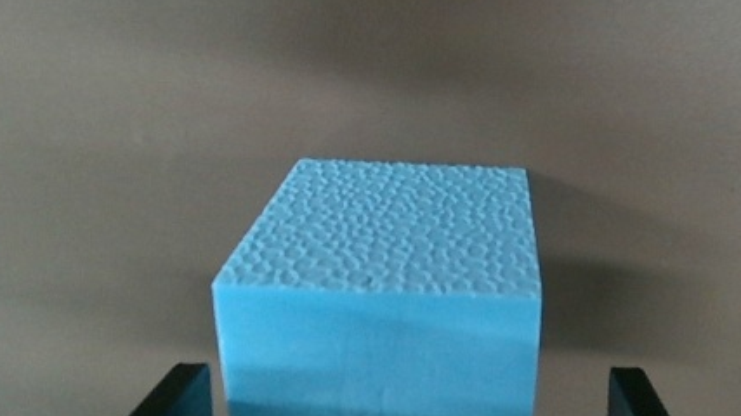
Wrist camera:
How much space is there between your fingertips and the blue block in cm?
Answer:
It measures 5.5 centimetres.
